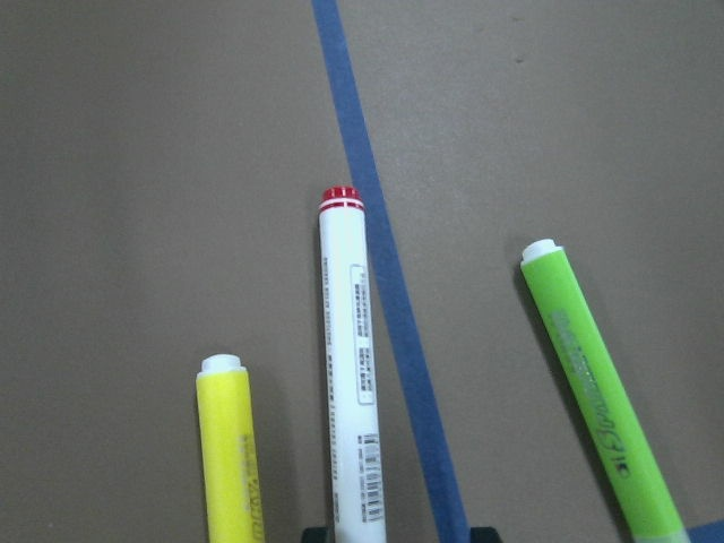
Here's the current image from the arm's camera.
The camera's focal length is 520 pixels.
- Would the spot at (629, 501) be more than 9.2 centimetres from the camera in this shot?
- Yes.
- I need to know if the spot at (700, 393) is closer than 30 centimetres to the camera.
- Yes.
- The spot at (614, 139) — depth?
- Roughly 21.1 centimetres.
- Which one is deeper in the image, the spot at (623, 41) or the spot at (7, 111)?
- The spot at (623, 41).
